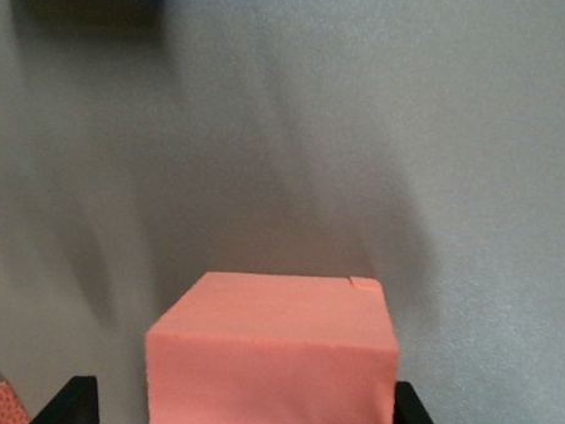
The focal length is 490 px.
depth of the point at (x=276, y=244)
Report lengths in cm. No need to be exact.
17 cm.
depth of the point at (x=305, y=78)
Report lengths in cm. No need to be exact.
17 cm.
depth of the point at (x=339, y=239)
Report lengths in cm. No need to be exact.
17 cm.
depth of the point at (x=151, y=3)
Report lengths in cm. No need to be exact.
17 cm.
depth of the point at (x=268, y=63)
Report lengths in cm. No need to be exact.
17 cm.
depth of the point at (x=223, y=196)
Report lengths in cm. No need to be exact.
17 cm.
